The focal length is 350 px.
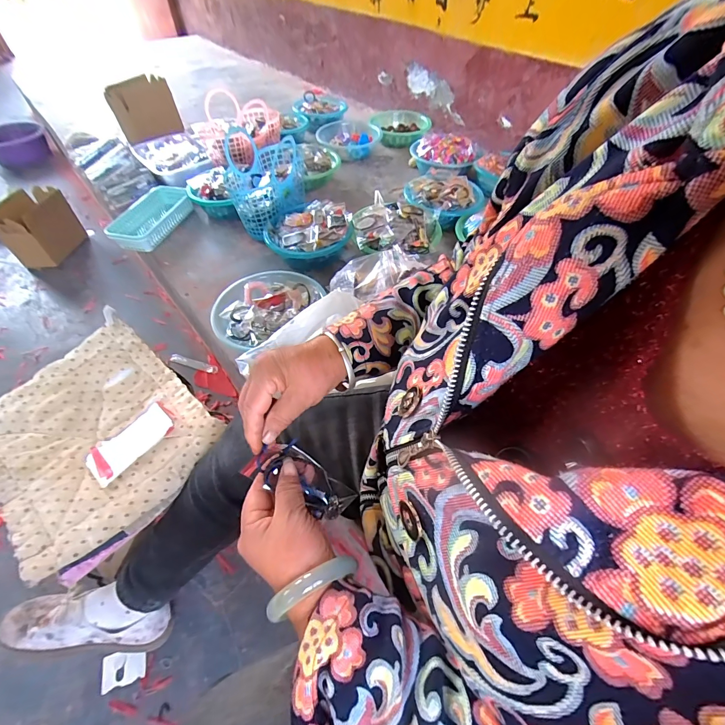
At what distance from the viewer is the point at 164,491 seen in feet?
1.675

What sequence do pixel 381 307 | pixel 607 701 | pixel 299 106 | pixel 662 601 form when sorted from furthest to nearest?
pixel 299 106, pixel 381 307, pixel 607 701, pixel 662 601

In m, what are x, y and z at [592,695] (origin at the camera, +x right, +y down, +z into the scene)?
(0.092, 0.134, 0.142)

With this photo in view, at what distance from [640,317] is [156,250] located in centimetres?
111.8

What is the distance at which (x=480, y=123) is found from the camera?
1308 millimetres

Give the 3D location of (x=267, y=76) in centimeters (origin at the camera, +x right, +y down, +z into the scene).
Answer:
(-56.4, -170.2, 209.8)

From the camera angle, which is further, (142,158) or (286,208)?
(142,158)

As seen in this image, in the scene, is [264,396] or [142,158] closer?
[264,396]

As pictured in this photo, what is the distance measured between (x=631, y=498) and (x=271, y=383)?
0.256 metres

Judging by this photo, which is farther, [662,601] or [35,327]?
[35,327]

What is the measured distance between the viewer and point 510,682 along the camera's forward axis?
16.5 cm

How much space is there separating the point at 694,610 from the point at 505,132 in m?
1.512

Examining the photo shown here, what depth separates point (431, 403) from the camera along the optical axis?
0.223 metres

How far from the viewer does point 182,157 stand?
122.8 cm

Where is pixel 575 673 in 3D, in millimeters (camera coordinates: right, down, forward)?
(87, 127, 144)

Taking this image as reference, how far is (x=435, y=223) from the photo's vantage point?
3.012 ft

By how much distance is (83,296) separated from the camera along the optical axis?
1.178 metres

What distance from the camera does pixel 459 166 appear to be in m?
1.140

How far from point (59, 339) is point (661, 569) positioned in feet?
4.566

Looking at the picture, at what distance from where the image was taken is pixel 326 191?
121.0 cm

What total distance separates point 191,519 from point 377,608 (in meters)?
0.349

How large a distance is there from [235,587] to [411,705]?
0.564 m

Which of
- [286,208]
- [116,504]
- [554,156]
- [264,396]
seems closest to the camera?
[554,156]
